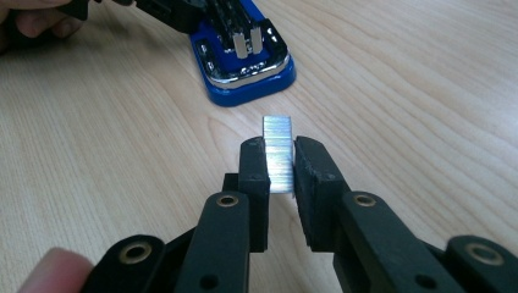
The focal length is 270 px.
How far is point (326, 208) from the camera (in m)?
0.074
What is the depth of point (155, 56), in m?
0.192
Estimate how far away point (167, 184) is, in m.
0.139
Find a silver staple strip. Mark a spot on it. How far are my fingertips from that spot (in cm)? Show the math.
Where the fingertips would meet: pixel (279, 161), depth ≈ 11.2 cm
Silver staple strip: pixel (275, 125), depth ≈ 9.8 cm
Forward = object depth - fingertip depth = 9.8 - 11.2 = -1.4 cm
Right of the fingertips ≈ -0.3 cm
Down from the fingertips ≈ -1.4 cm
Total distance = sqrt(forward^2 + right^2 + down^2) = sqrt((-1.4)^2 + (-0.3)^2 + (-1.4)^2) = 2.0 cm
